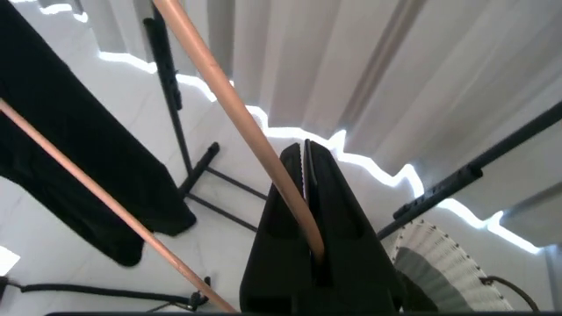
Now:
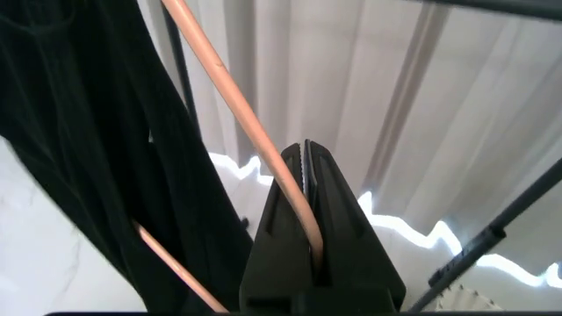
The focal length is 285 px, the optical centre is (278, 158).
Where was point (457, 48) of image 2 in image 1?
out of view
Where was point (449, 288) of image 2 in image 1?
[411, 221]
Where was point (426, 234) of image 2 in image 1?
[392, 175]
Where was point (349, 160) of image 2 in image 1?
[331, 92]
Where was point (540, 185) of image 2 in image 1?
[532, 127]
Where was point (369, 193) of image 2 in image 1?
[343, 131]
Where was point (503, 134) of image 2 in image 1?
[494, 78]
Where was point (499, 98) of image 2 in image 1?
[501, 36]
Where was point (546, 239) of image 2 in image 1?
[501, 186]
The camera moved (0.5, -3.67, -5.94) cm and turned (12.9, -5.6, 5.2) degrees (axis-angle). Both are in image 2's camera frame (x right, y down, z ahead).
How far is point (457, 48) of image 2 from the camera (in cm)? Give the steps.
Match in image 1: out of view, so can't triangulate
Depth ≈ 71.1 cm
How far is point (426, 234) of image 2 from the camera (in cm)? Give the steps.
Match in image 1: (392, 175)
Lens distortion: small
Without the rotation = (392, 175) rotated by (-12.9, 5.6, -5.2) degrees = (435, 231)
Disparity in x = 435 − 426 = 9 px, too small to triangulate
Depth ≈ 121.6 cm
